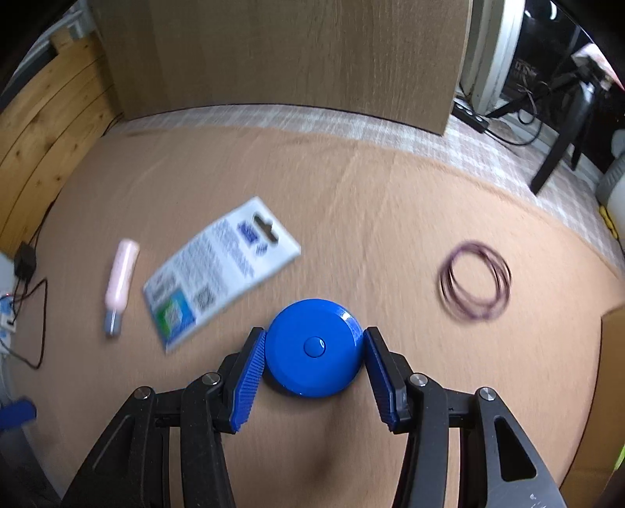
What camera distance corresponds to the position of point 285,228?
0.158 meters

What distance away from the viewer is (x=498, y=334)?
0.117 meters

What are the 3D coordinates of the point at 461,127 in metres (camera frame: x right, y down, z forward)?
(0.170, -0.164, 0.199)

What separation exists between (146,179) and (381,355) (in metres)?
0.272

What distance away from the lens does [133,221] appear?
0.180 meters

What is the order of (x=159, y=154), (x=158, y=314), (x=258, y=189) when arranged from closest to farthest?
1. (x=158, y=314)
2. (x=258, y=189)
3. (x=159, y=154)

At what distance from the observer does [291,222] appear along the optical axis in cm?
15.9

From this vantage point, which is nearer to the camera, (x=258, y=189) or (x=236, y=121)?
(x=258, y=189)

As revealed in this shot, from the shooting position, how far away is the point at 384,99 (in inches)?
7.30

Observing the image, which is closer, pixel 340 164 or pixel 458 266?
pixel 458 266

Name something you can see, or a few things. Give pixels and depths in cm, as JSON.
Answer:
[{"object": "tan blanket", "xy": [352, 195], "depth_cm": 16.4}, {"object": "printed packet", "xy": [223, 266], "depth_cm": 14.3}, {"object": "pink bottle", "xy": [121, 279], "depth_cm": 13.9}, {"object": "blue round tape measure", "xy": [315, 348], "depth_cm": 10.9}]

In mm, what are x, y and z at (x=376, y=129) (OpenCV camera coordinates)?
(61, -137, 199)

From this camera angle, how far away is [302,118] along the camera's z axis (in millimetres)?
213

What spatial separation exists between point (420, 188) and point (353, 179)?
0.052m

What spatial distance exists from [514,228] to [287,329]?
191 millimetres

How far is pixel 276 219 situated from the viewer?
6.35 inches

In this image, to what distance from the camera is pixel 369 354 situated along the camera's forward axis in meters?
0.101

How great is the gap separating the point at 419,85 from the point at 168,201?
25.5 centimetres
